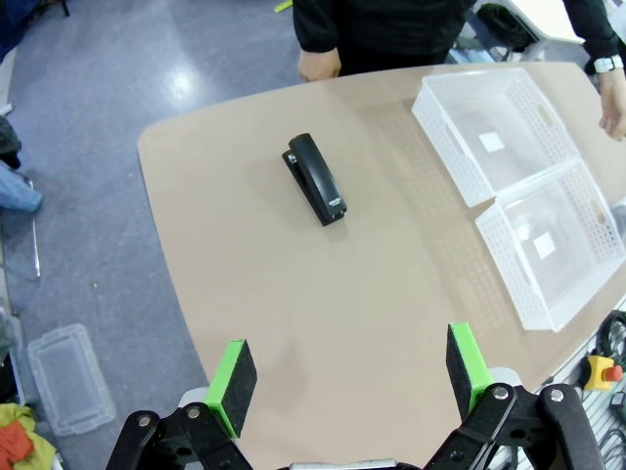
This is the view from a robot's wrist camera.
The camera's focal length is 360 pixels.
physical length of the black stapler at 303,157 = 11.7 cm
